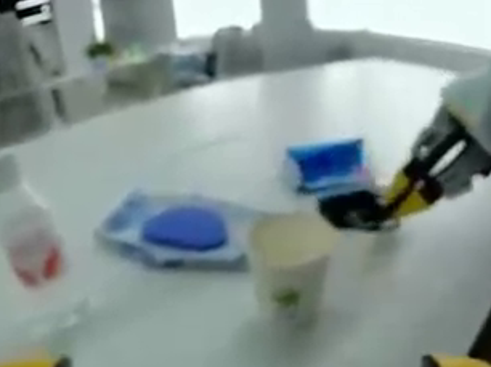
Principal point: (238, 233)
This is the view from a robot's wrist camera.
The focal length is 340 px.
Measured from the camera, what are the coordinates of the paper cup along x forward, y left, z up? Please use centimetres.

27.1, -3.9, -1.9

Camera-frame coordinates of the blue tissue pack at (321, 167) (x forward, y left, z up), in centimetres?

50.9, -12.3, 8.1

